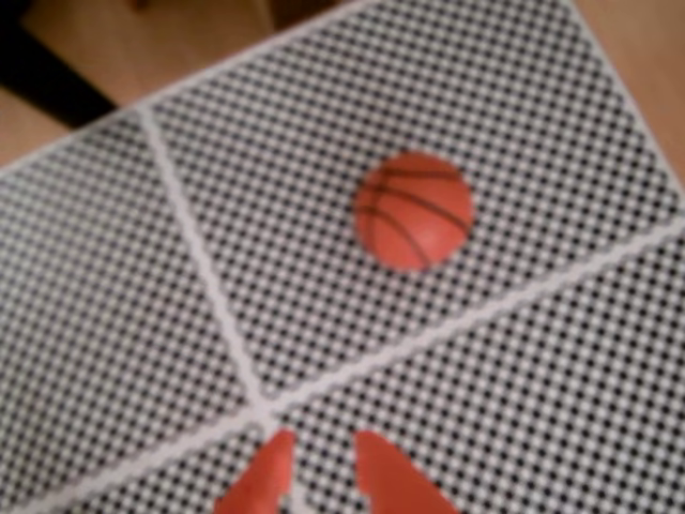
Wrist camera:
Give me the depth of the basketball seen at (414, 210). Approximately 168 millimeters.
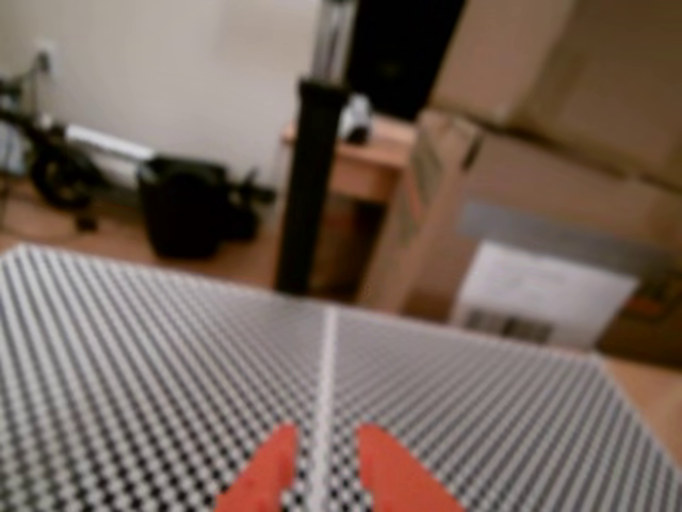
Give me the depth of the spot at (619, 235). Approximately 467 millimeters.
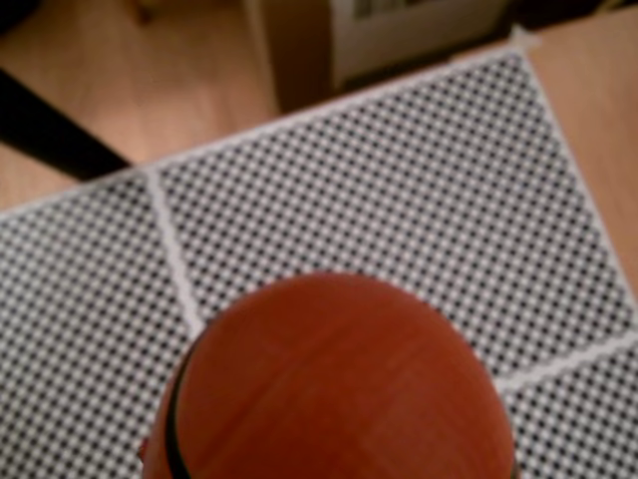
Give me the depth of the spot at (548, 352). Approximately 226 millimeters.
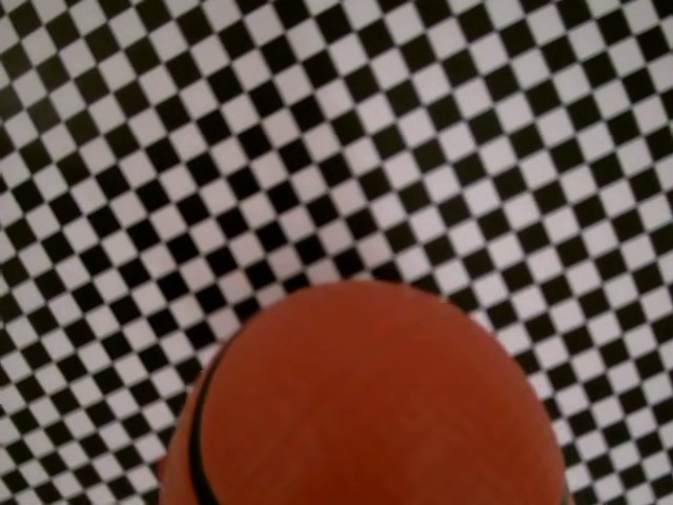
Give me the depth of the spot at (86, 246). Approximately 78 millimeters.
